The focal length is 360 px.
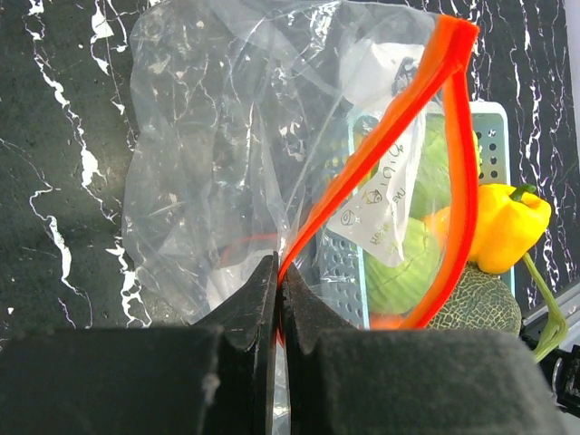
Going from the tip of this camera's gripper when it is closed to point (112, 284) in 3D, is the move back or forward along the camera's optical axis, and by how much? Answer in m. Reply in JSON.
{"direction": "forward", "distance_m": 0.136}

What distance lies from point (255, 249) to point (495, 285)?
23.8 centimetres

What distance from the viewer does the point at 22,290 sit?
0.849ft

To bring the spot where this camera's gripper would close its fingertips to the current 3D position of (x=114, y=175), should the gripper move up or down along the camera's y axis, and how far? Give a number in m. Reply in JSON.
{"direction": "up", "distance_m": 0.055}

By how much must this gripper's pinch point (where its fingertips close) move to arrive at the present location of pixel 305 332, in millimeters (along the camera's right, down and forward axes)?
(6, 4, -76)

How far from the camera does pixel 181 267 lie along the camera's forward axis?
12.26 inches

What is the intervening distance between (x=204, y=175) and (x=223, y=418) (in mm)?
292

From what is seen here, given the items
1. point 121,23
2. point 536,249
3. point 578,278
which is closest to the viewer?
point 121,23

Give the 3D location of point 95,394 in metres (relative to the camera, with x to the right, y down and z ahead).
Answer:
(-0.016, 0.015, 0.029)

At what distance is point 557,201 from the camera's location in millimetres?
573

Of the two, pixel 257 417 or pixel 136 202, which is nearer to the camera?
pixel 257 417

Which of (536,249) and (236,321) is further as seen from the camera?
(536,249)

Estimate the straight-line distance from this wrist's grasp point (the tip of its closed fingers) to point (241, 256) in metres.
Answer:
0.187

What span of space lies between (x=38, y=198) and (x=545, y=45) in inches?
27.19

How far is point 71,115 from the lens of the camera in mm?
267

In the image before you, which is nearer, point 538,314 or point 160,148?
point 160,148

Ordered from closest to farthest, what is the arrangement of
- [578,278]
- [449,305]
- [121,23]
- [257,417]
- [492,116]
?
[257,417] → [121,23] → [449,305] → [492,116] → [578,278]

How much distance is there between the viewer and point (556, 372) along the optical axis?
1.546 ft

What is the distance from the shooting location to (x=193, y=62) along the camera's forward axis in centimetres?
31.3

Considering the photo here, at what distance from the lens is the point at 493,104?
358mm

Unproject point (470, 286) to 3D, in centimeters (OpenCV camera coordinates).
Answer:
(18.1, 6.5, 34.1)

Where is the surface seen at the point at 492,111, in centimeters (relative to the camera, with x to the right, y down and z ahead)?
(21.3, -11.1, 35.8)

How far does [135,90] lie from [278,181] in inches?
5.91

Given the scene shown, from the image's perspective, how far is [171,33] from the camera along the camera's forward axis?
0.298 metres

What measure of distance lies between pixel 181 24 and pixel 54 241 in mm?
206

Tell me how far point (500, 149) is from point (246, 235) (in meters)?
0.283

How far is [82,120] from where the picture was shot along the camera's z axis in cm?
27.1
